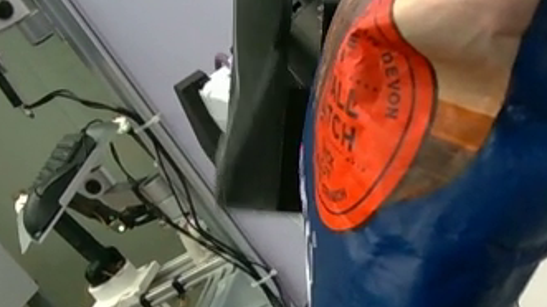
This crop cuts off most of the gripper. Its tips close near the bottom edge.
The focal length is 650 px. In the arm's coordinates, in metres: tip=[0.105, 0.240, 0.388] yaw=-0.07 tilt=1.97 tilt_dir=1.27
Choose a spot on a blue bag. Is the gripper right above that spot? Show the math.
Blue bag: pixel (475, 103)
Where the gripper would land: below the picture
Offset right in the picture ≈ 0.042 m
Offset up in the picture ≈ -0.067 m, ignoring height (the point only appears above the landing spot because of the viewpoint)
Picture right, in the arm's axes = (cos(yaw), sin(yaw)) = (cos(-0.07), sin(-0.07)) = (0.998, -0.070)
Picture up, in the arm's axes = (-sin(yaw), cos(yaw)) = (0.070, 0.998)
Move = offset right × picture right + offset up × picture up = 0.042 × (0.998, -0.070) + (-0.067) × (0.070, 0.998) = (0.037, -0.070) m
New position = tip + move = (0.105, 0.240) + (0.037, -0.070) = (0.142, 0.170) m
Length of the move = √(0.037² + (-0.070)²) = 0.079 m
Lined up (within 0.02 m)? 0.079 ≥ 0.02, so no
